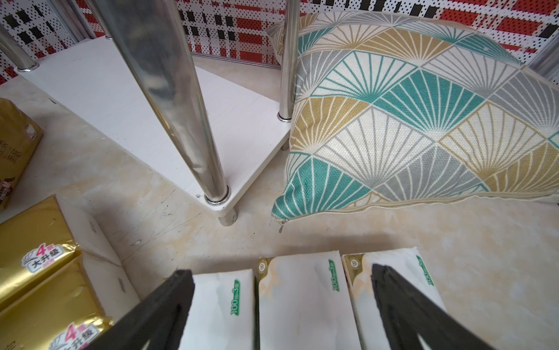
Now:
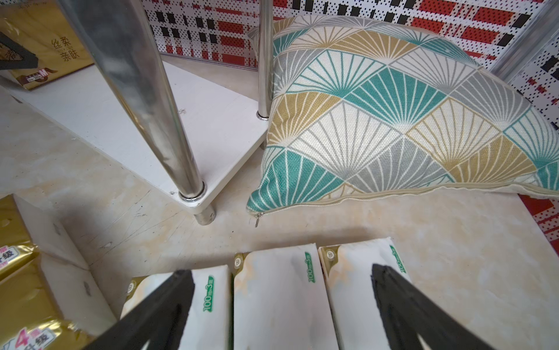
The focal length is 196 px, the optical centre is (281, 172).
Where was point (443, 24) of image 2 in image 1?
[477, 15]
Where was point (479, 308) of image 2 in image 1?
[511, 323]
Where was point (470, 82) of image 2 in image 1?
[512, 85]
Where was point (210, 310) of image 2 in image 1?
[236, 313]
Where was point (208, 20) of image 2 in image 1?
[227, 17]
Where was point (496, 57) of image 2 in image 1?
[537, 50]
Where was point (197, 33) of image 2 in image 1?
[216, 31]
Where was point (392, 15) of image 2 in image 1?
[420, 7]
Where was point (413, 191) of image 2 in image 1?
[443, 200]
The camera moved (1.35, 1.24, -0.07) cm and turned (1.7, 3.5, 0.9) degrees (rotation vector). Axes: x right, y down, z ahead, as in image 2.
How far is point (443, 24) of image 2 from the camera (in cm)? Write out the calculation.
Match in image 1: (477, 15)
Lens distortion: small, but non-square pixels can throw off triangulation
Depth by eye ≈ 44.2 cm
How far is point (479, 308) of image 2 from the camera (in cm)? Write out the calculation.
Match in image 1: (511, 323)
Lens distortion: small, but non-square pixels can throw off triangulation
Depth by eye ≈ 23.8 cm
